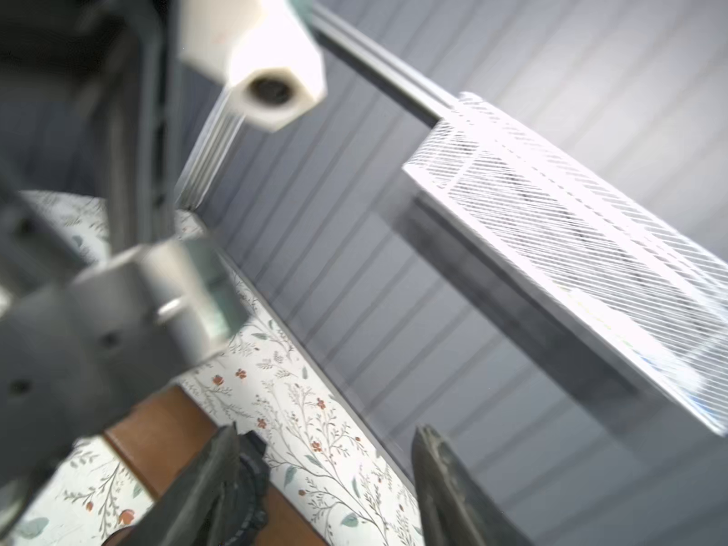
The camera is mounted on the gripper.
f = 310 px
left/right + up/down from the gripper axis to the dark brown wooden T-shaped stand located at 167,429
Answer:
Left 9.9cm and down 7.7cm.
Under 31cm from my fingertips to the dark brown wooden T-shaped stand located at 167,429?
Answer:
Yep.
